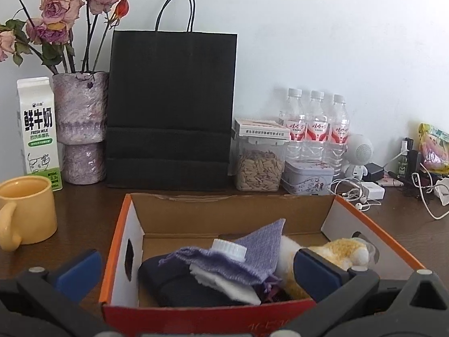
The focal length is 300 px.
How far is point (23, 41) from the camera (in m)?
0.485
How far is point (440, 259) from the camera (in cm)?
38.3
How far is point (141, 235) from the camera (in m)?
0.421
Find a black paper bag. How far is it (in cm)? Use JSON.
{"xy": [171, 83], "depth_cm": 57.6}
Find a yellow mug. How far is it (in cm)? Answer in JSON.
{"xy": [26, 220], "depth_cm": 37.6}
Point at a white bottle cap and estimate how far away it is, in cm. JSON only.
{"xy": [239, 249], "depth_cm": 31.6}
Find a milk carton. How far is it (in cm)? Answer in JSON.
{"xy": [37, 123], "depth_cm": 52.1}
